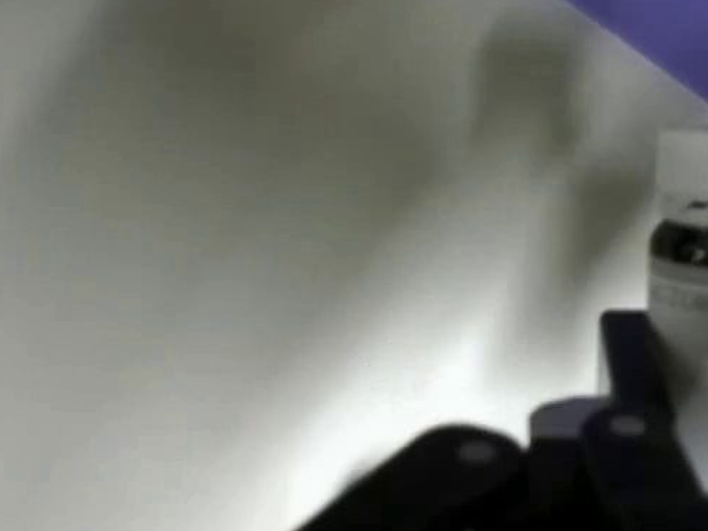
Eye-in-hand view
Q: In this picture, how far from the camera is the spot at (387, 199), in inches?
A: About 9.4 in from the camera.
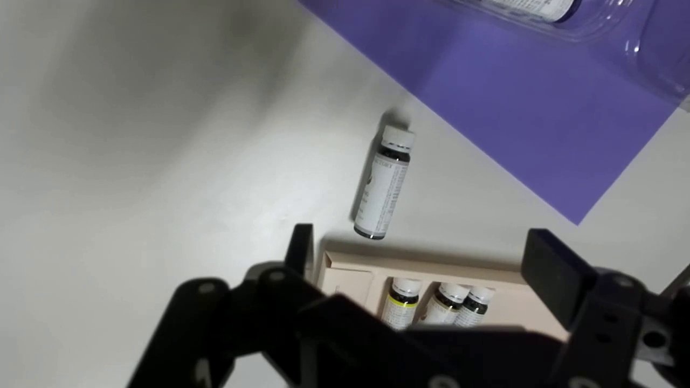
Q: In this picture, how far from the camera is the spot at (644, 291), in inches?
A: About 4.5 in from the camera.
